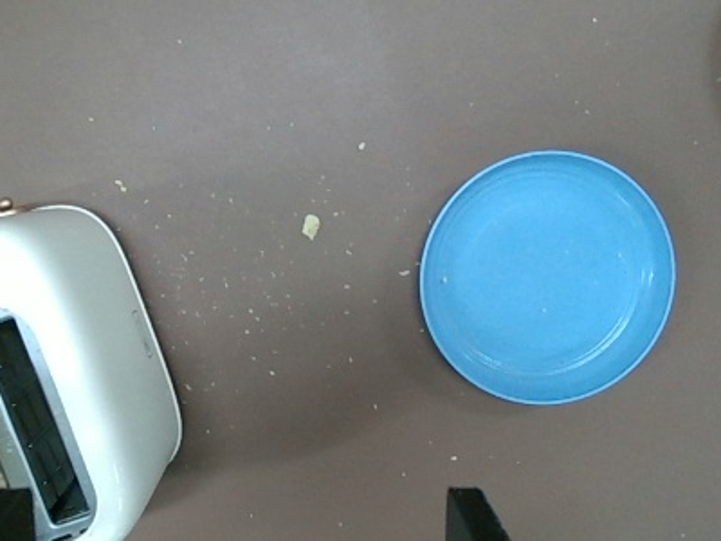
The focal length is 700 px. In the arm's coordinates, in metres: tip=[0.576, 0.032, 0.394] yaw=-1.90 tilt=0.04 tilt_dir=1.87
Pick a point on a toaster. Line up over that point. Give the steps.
Toaster: at (20, 341)
Going straight down, the gripper lands at: (292, 259)
Gap right in the image ≈ -0.163 m
Gap up in the image ≈ -0.028 m
Image right, in the arm's axes = (cos(yaw), sin(yaw)) = (cos(-1.90), sin(-1.90)) = (-0.323, -0.946)
Image up, in the arm's axes = (-sin(yaw), cos(yaw)) = (0.946, -0.323)
Move = gap right × image right + gap up × image up = -0.163 × (-0.323, -0.946) + (-0.028) × (0.946, -0.323) = (0.026, 0.163) m
Goal = tip + move = (0.576, 0.032) + (0.026, 0.163) = (0.602, 0.195) m
Length of the move = √(0.026² + 0.163²) = 0.165 m
Lined up before moving (within 0.02 m)? 0.165 ≥ 0.02, so no
